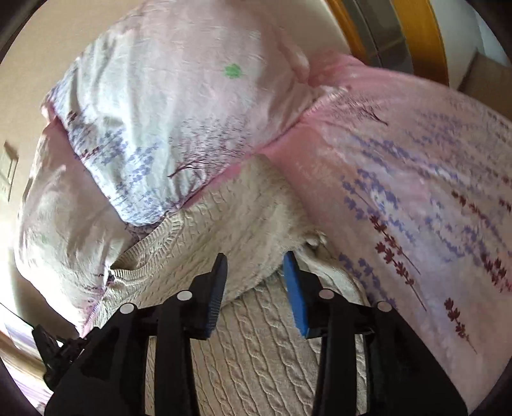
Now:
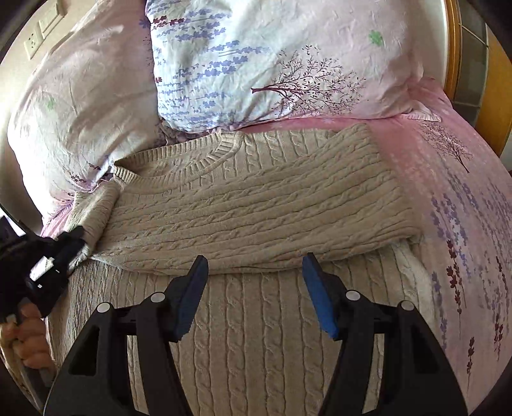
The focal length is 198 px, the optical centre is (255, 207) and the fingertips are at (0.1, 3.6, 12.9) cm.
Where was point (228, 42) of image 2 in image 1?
[134, 151]
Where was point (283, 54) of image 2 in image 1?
[172, 139]
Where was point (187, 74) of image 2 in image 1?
[123, 186]
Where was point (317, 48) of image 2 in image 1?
[192, 117]
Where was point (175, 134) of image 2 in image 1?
[143, 228]
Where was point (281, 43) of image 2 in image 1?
[166, 131]
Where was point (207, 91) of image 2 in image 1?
[142, 192]
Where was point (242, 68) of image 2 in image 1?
[153, 165]
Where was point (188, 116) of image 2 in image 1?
[141, 215]
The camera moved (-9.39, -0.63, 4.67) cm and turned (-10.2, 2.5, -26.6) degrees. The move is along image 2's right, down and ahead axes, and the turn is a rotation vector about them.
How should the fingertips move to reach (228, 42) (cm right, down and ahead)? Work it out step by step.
In image 1: (134, 151)
Lens distortion: too large to triangulate
Depth ~ 17.0 cm
Right of the camera ~ -3.3 cm
Down from the camera ~ -19.5 cm
Offset = (right, down, depth) - fingertips = (-3.3, -19.5, 17.0) - (0.1, 3.6, 12.9) = (-3.4, -23.1, 4.1) cm
Between the fingers? no
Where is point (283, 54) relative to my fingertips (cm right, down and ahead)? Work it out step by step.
In image 1: (172, 139)
Lens distortion: too large to triangulate
Depth ~ 17.4 cm
Right of the camera ~ 3.2 cm
Down from the camera ~ -17.6 cm
Offset = (right, down, depth) - fingertips = (3.2, -17.6, 17.4) - (0.1, 3.6, 12.9) = (3.1, -21.2, 4.5) cm
Between the fingers? no
